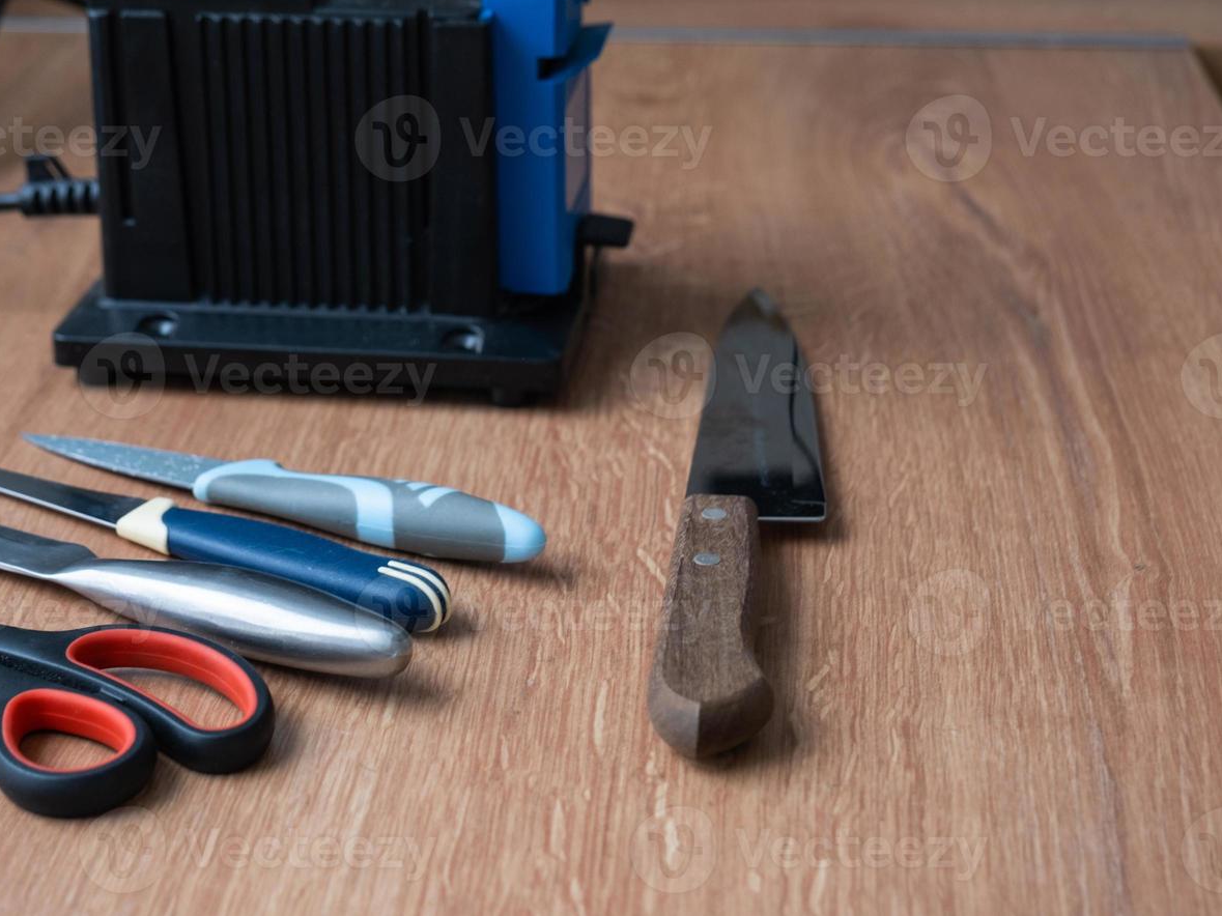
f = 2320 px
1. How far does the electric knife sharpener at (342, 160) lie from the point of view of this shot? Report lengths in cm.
80.0 centimeters
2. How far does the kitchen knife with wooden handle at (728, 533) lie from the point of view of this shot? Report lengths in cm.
70.7 centimeters
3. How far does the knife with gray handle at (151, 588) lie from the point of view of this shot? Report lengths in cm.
68.2 centimeters
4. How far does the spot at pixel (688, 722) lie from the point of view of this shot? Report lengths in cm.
63.8 centimeters
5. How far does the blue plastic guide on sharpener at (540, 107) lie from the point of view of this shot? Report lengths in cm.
78.5 centimeters
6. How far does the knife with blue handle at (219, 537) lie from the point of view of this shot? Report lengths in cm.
70.6 centimeters
